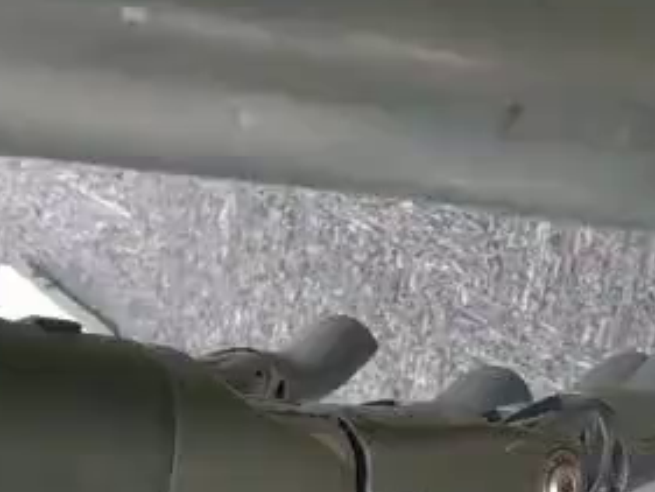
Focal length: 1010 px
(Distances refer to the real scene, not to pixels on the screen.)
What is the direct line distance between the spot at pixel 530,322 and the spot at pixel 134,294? About 21.7 in.
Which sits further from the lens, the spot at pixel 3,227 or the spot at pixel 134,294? My answer is the spot at pixel 3,227.
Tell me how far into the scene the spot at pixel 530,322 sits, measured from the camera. Maybe 30.6 in.
